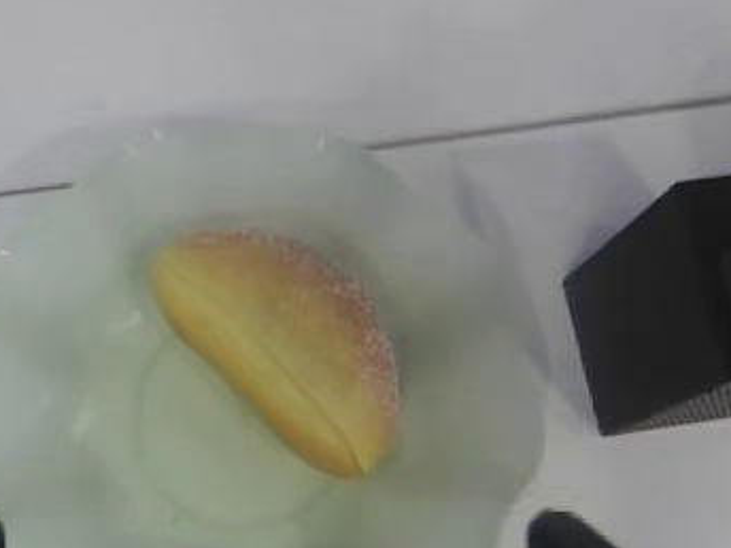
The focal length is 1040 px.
In the real scene, point [179, 402] and point [224, 62] are separated by 16.4 centimetres, point to point.
The direct distance between point [625, 455] and point [570, 323] works out to 6.1 centimetres.
From the viewpoint of this photo, point [570, 323] is 48.0 centimetres away.
The image puts point [625, 455] at a depth of 46.6 centimetres.
Relative to the camera, point [3, 66] sits at a depth of 46.8 centimetres.
The distance of point [137, 86] from point [3, 66] is about 6.1 centimetres.
Relative to the camera, point [317, 470] sits at a depth of 43.3 centimetres.
